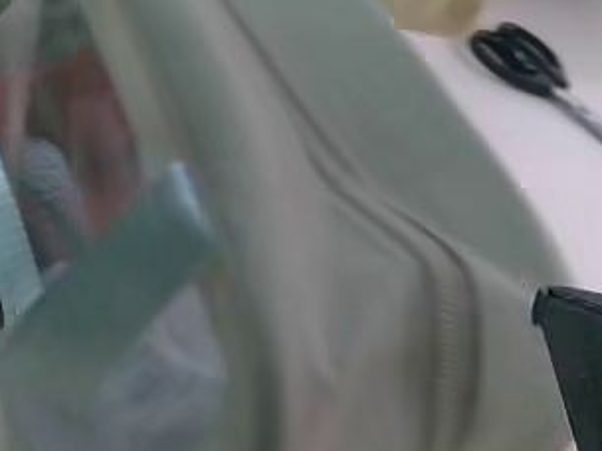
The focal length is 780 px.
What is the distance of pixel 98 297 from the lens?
15.9cm

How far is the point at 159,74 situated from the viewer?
6.23 inches

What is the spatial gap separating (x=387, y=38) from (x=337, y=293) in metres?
0.08

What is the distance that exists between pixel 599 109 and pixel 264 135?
0.45 metres

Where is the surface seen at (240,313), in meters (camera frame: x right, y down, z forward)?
(-0.010, 0.015, 0.129)

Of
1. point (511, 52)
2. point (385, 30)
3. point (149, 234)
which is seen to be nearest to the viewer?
point (149, 234)

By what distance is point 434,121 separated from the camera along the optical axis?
18.2 cm

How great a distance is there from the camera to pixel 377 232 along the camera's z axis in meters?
0.15

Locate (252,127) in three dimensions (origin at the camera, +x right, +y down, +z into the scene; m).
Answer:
(-0.009, -0.018, 0.148)

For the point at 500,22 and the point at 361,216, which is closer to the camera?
the point at 361,216

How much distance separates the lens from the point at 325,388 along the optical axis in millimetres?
131

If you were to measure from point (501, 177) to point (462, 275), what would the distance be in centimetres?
3.5

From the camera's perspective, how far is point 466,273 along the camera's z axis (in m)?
0.15

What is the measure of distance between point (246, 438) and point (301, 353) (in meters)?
0.02

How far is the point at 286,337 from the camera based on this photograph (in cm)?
12.6

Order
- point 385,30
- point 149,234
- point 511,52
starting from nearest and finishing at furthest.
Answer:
point 149,234 → point 385,30 → point 511,52

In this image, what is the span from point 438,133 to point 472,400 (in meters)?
0.06

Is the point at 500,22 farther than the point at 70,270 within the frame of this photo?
Yes

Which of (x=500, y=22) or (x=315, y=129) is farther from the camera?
(x=500, y=22)

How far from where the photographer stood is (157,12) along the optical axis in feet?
0.54

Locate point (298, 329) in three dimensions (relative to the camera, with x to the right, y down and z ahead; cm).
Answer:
(-0.1, 1.7, 12.8)

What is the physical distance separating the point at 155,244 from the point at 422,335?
0.05 metres

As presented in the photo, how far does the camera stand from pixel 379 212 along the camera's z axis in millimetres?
156
